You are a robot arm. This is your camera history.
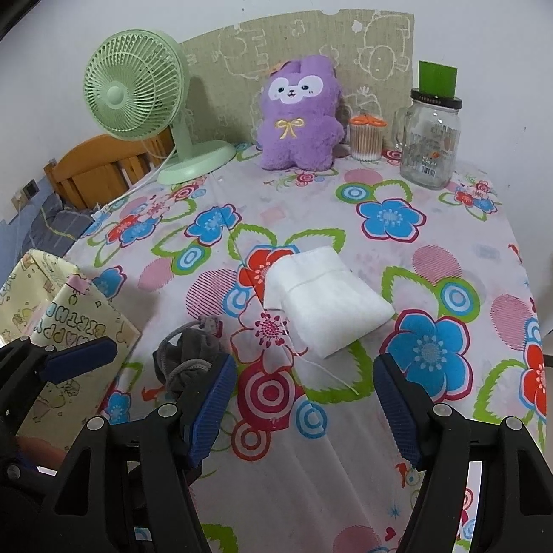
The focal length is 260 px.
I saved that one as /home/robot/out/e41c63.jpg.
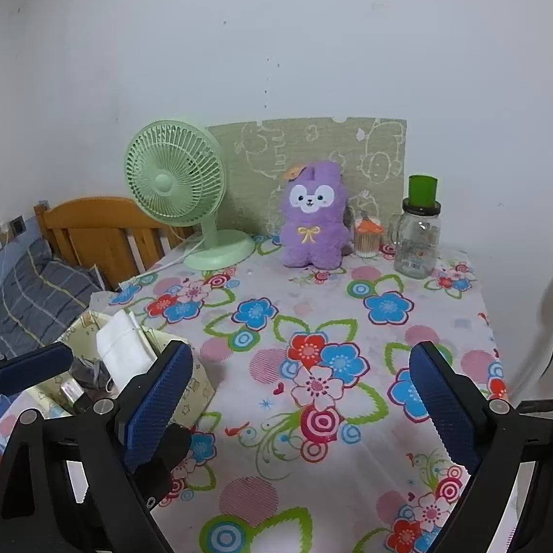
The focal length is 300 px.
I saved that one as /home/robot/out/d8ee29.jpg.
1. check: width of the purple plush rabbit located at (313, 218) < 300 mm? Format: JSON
{"answer": true}
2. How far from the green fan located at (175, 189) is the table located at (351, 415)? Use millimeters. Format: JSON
{"answer_mm": 456}
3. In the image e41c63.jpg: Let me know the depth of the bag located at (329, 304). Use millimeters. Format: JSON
{"answer_mm": 191}
